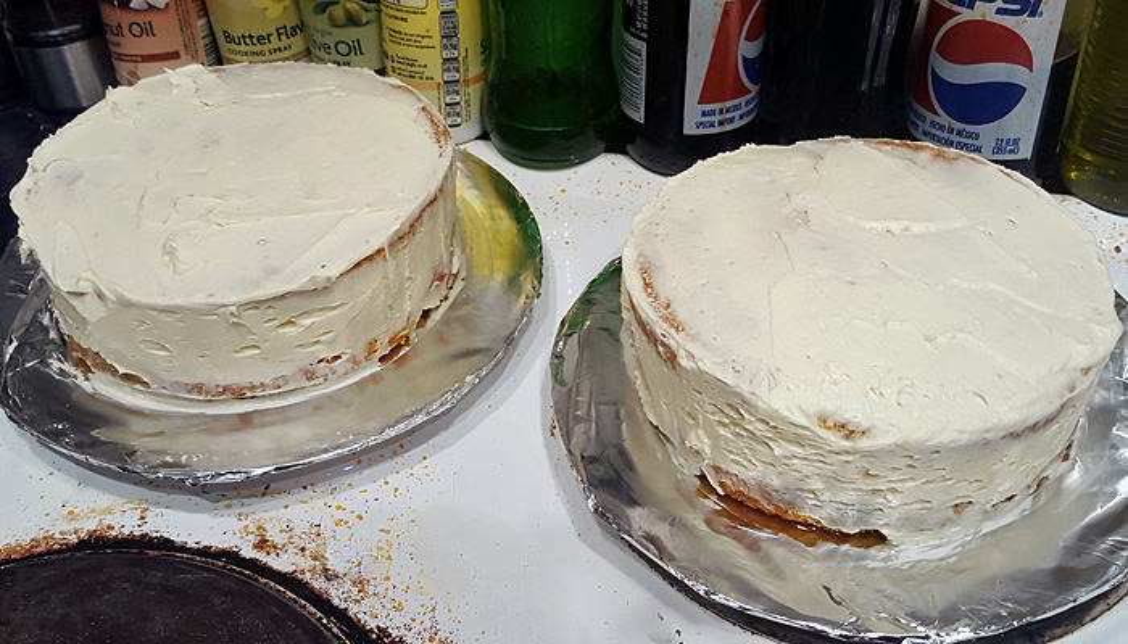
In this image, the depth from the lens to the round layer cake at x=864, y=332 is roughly 27.7 in.
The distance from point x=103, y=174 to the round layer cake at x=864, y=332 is 15.9 in.
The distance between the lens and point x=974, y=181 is 30.9 in.
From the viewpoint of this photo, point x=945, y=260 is 29.0 in away.
